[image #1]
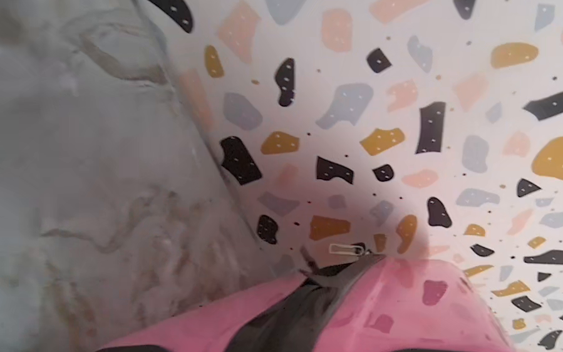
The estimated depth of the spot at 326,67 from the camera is 36 centimeters.
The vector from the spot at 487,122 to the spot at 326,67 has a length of 15 centimeters.
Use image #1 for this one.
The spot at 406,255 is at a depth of 49 centimeters.
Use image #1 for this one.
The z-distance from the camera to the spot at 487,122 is 36 centimeters.
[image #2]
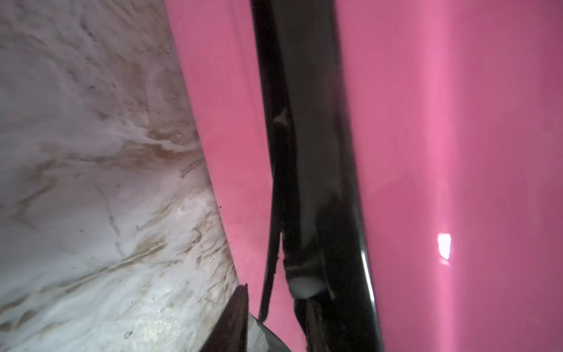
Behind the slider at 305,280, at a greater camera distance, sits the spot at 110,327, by 3 centimeters.
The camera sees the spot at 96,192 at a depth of 11 centimeters.
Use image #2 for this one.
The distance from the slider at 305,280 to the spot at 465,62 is 8 centimeters.
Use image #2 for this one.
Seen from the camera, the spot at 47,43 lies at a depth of 10 centimeters.
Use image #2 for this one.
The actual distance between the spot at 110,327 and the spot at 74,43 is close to 15 centimeters.
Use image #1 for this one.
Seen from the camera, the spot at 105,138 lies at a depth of 28 centimeters.
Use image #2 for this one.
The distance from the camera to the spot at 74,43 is 11 centimeters.
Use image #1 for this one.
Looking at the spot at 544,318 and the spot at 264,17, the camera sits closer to the spot at 264,17.
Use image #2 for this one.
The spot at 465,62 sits 4 centimeters from the camera.
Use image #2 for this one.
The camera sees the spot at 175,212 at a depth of 14 centimeters.
